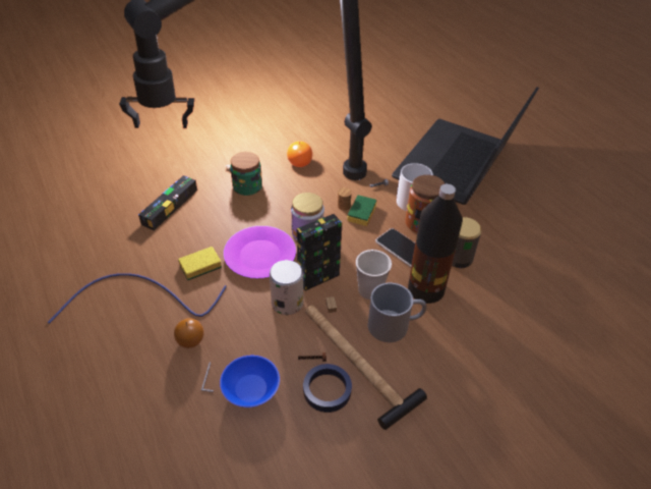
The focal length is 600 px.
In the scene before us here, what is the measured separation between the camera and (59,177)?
168.7 cm

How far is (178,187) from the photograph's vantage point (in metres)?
1.608

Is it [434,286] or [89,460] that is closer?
[89,460]

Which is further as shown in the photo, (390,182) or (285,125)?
(285,125)

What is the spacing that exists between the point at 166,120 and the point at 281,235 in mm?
647

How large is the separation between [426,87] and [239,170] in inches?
32.21

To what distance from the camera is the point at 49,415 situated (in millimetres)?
1184

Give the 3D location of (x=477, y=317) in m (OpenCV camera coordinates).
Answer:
(0.347, 0.166, 1.373)

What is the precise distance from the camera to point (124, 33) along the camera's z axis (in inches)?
90.00

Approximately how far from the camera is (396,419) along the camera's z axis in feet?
3.839

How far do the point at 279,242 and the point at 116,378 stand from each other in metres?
0.502

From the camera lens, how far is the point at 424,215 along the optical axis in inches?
49.23

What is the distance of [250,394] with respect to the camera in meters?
1.219

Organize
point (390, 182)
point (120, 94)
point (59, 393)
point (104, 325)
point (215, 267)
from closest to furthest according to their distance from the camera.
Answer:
point (59, 393)
point (104, 325)
point (215, 267)
point (390, 182)
point (120, 94)

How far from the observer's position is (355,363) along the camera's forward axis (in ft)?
4.128

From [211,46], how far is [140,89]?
3.687ft

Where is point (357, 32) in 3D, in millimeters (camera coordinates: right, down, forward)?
(74, -488, 1383)
